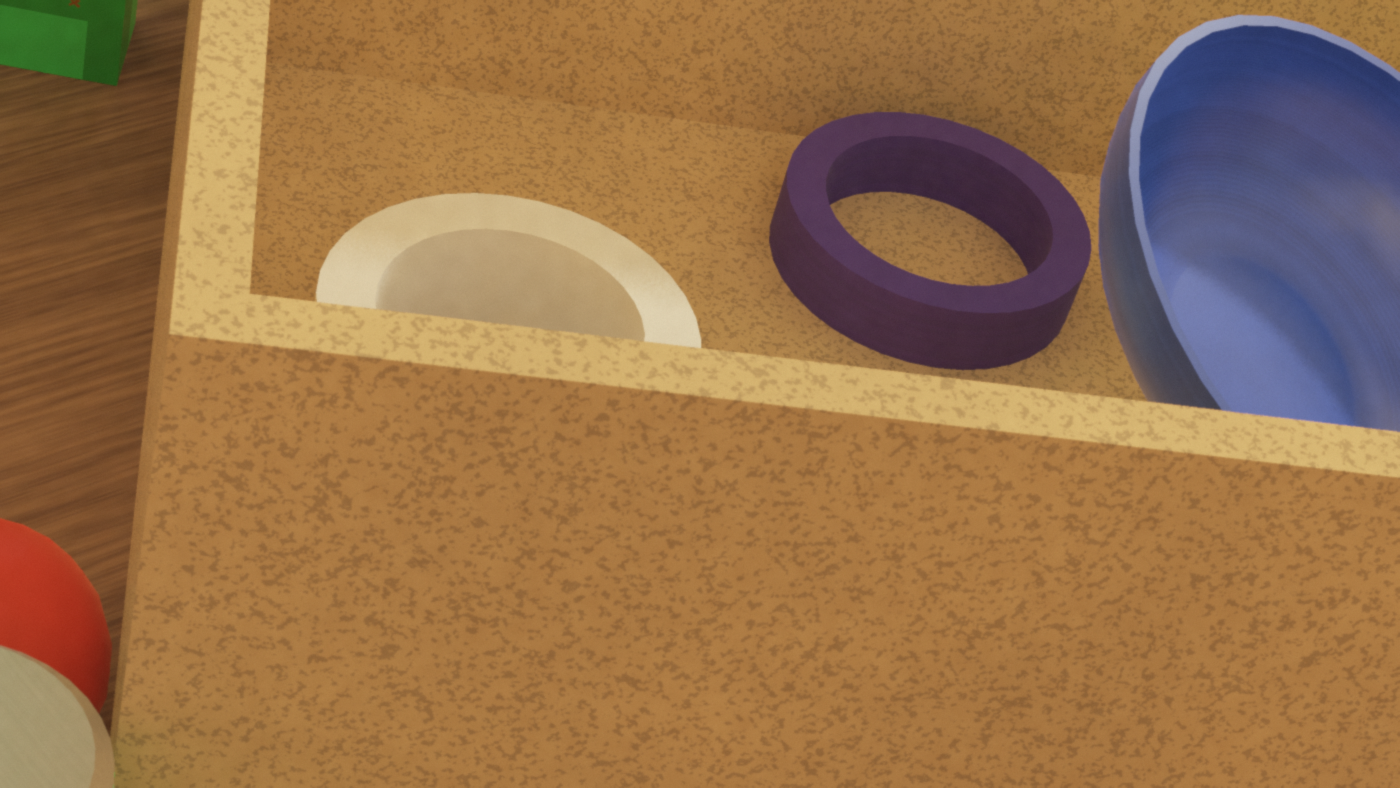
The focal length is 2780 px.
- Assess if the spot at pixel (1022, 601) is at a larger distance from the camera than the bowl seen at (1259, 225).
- no
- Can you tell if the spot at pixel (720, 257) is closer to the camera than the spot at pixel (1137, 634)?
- no
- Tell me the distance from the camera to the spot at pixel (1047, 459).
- In camera coordinates, the spot at pixel (1047, 459) has a depth of 52.2cm.
